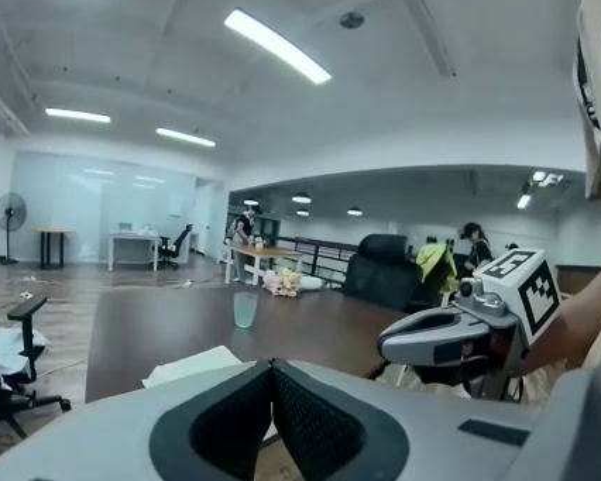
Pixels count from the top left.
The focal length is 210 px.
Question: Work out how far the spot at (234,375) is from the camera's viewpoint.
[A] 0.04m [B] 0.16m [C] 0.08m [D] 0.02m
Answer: [C]

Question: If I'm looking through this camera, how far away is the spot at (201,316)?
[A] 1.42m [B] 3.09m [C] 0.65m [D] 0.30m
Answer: [C]

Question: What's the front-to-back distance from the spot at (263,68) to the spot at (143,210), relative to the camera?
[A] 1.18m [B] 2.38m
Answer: [A]

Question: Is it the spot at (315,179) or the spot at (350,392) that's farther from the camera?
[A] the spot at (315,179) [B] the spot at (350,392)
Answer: [A]

